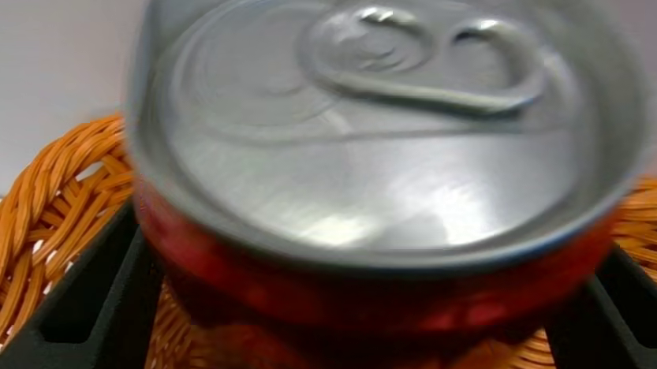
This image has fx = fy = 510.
> What's the distance from my viewpoint to pixel (91, 200) (centimetres)? No need to be exact. Number only.
15
> how far away is pixel (623, 274) from the camera in this shot
(Unit: centimetres) No need to be exact. Number only.
9
> camera to pixel (7, 331) distance pls
(Unit: centimetres) No need to be exact. Number only.
12
> Measure the straight-line distance from pixel (26, 128) to pixel (623, 274). (Unit: centimetres) No need to be exact. Number only.
21
> Nearer to camera: pixel (39, 278), or pixel (26, 128)?
pixel (39, 278)
